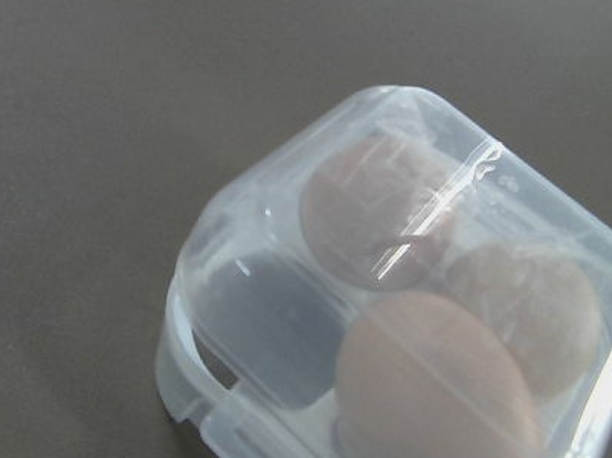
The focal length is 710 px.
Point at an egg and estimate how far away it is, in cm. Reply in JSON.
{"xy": [438, 432], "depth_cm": 15.2}
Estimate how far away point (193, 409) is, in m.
0.19
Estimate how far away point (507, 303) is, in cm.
16.1
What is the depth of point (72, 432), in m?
0.18
